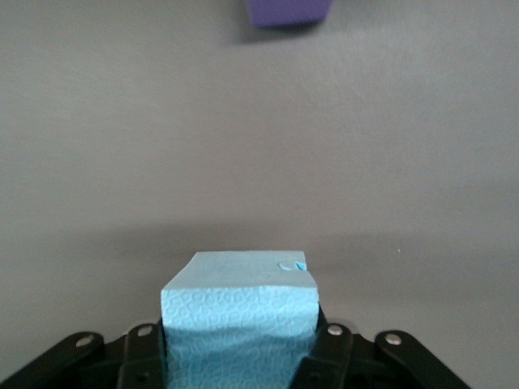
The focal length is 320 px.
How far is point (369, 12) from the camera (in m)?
0.252
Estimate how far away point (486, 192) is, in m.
0.273
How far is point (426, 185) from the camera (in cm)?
27.3
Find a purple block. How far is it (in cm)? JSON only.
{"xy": [288, 12], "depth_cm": 23.7}
